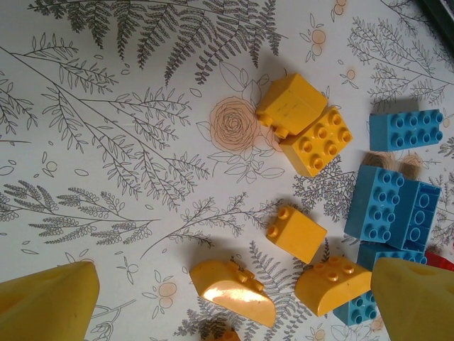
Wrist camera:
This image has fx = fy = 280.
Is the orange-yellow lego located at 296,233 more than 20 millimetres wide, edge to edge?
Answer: Yes
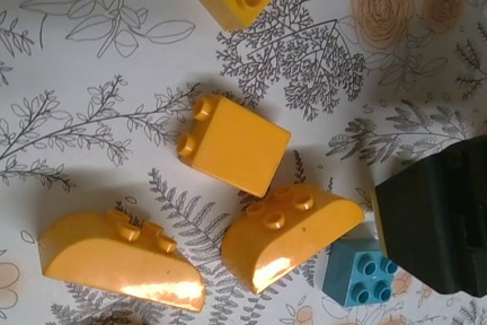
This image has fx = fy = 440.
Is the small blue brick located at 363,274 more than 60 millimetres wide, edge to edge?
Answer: No
